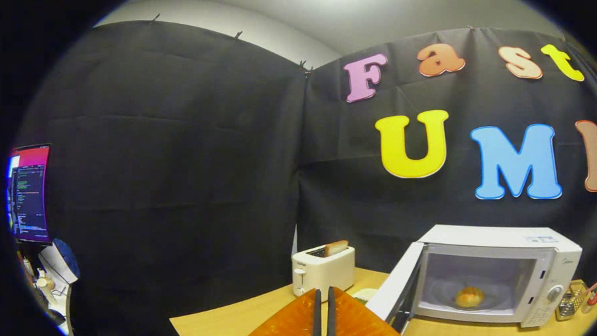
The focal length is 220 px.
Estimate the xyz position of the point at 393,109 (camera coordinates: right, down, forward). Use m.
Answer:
(0.381, -0.298, 0.820)

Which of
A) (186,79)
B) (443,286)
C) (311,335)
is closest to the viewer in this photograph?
(311,335)

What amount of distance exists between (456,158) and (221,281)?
1030 millimetres

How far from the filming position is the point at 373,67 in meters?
0.927

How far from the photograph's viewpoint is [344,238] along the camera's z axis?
0.860 meters

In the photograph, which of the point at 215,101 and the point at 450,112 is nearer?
the point at 450,112

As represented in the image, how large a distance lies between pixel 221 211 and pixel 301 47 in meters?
1.845

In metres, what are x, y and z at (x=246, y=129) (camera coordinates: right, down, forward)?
(-0.226, -0.194, 0.909)

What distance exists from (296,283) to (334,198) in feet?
1.652

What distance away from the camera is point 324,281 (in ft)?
1.578

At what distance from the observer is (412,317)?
330 mm

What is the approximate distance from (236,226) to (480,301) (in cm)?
85.6

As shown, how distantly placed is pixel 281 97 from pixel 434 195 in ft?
2.841

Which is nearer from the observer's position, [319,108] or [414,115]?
[414,115]

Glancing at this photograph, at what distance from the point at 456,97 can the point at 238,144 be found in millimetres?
886

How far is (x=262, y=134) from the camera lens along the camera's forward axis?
95.8 cm

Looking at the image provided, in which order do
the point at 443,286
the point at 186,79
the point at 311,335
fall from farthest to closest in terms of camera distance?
the point at 186,79 → the point at 443,286 → the point at 311,335

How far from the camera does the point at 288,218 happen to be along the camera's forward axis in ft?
3.257

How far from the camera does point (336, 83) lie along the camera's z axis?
1.078 metres

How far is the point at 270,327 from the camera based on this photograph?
0.076m

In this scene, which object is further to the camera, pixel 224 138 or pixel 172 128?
pixel 224 138

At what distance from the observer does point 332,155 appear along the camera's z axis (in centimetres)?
98.5

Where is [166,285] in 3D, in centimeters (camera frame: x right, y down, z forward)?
(-50.5, 44.6, 56.9)
